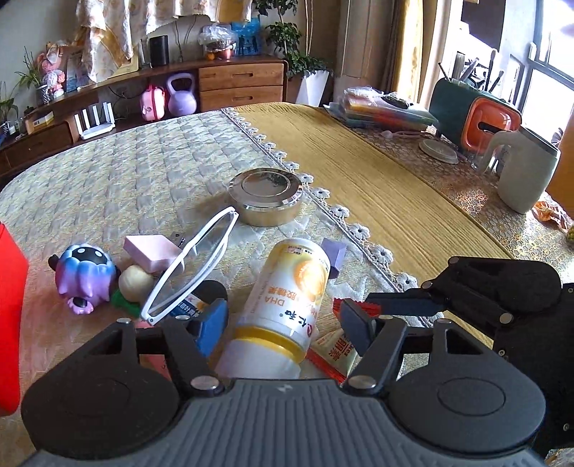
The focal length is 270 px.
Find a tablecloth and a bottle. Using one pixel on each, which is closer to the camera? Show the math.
Tablecloth: pixel (144, 180), depth ≈ 31.2 cm
Bottle: pixel (283, 305), depth ≈ 14.4 cm
Compare the depths: 14.4 < 31.2
Answer: bottle
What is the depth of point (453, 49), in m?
1.156
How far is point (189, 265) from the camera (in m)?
0.217
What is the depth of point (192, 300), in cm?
17.4
